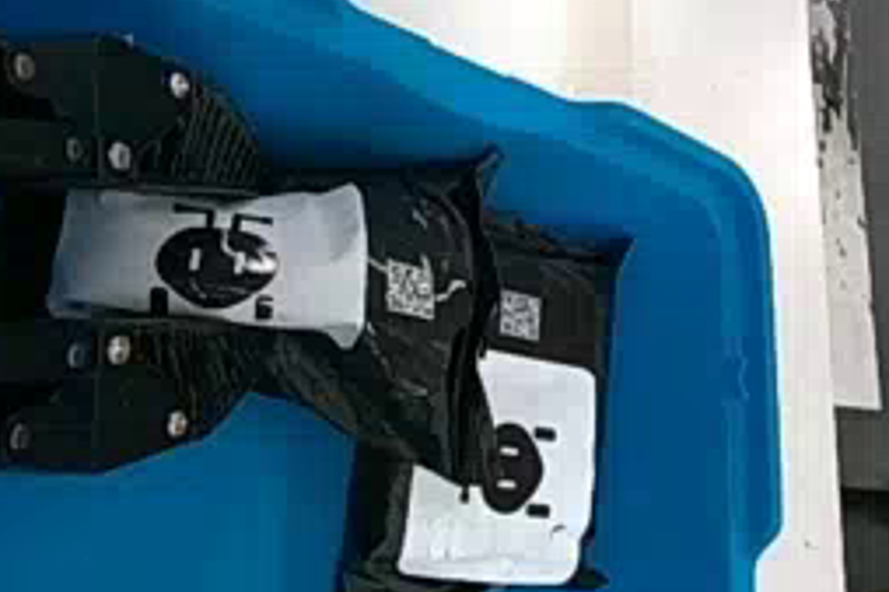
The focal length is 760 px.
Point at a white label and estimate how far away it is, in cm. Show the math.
Location: (498, 537)
Opposite edges: (488, 583), (522, 358)
Size in pixels = sqrt((522 - 488)**2 + (583 - 358)**2) = 228 px
Real size ~ 6.3 cm
Depth = focal length * real size / size in pixels = 760 * 6.3 / 228 = 21.0 cm
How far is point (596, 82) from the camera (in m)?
0.299
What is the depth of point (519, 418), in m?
0.220
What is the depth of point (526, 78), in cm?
27.7
